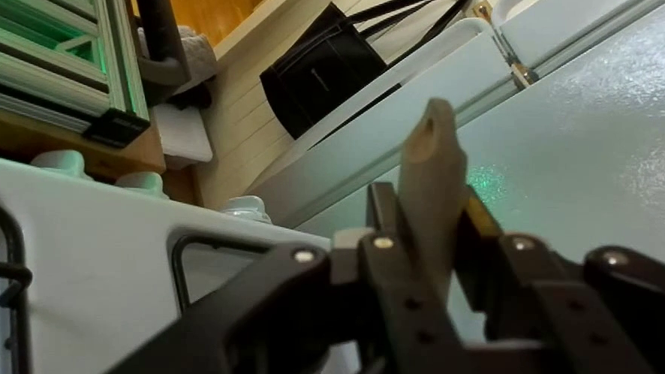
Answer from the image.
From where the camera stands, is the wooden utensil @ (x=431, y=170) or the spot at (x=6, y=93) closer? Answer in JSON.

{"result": "wooden utensil @ (x=431, y=170)"}

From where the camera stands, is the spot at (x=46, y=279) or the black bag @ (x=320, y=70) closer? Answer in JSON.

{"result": "spot at (x=46, y=279)"}

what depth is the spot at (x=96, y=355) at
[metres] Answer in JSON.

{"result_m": 0.28}

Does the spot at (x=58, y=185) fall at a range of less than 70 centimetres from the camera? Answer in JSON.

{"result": true}

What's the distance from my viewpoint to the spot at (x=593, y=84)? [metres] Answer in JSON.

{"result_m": 0.56}

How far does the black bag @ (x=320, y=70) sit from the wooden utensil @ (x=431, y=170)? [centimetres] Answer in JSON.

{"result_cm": 146}

